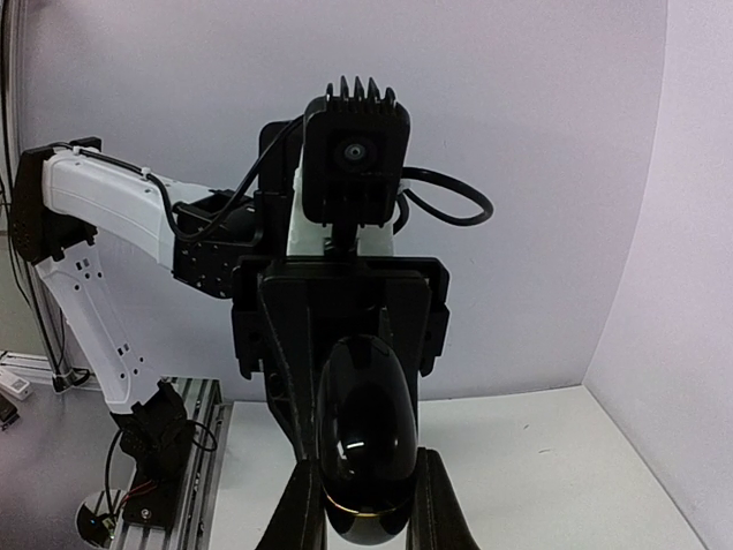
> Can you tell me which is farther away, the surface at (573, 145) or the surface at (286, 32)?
It's the surface at (573, 145).
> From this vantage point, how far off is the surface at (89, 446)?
47.1 centimeters or so.
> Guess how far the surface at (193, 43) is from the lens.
42.6 centimeters.
